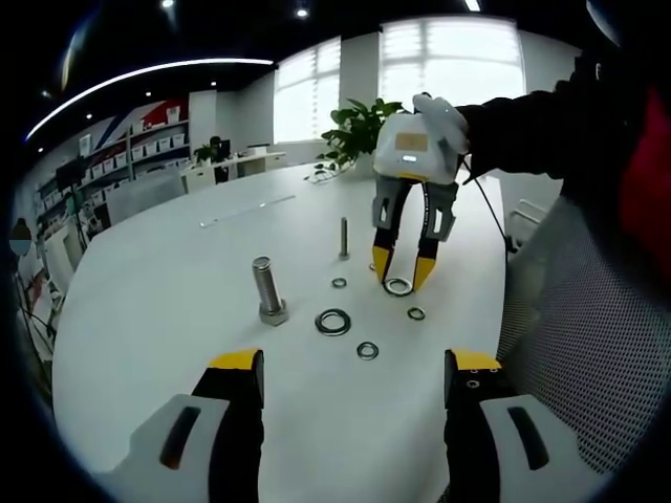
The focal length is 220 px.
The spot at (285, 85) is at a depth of 345.1 cm.
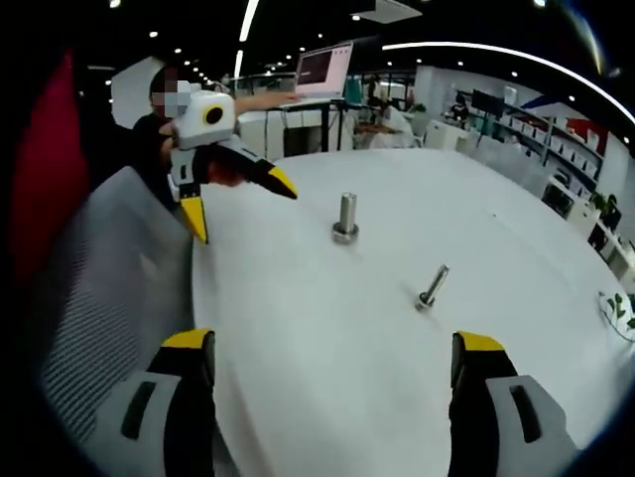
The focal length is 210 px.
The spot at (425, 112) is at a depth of 336.1 cm.
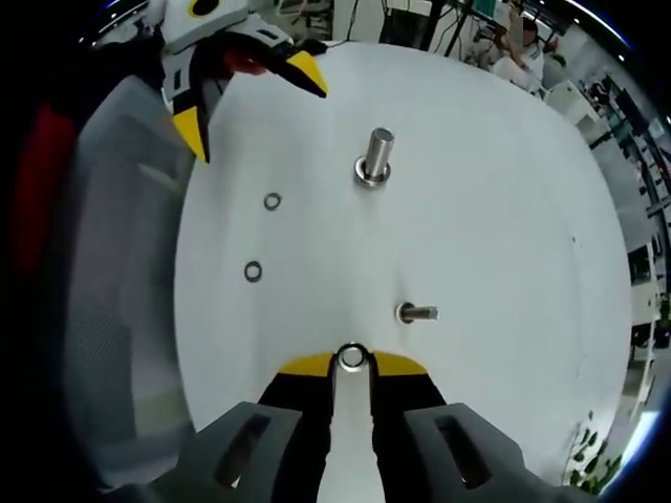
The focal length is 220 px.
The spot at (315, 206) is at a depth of 21.3 cm.
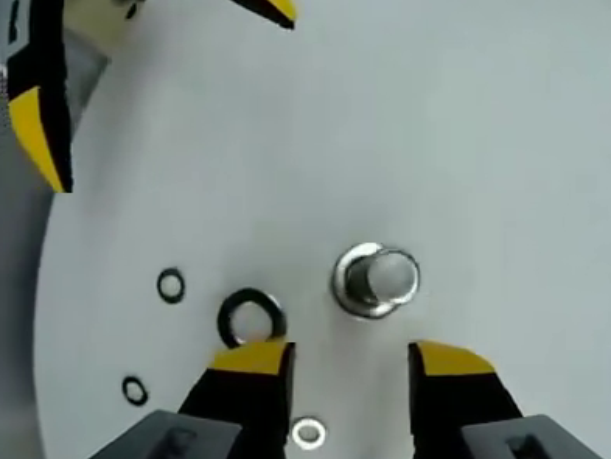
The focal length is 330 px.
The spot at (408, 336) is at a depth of 15.6 cm.
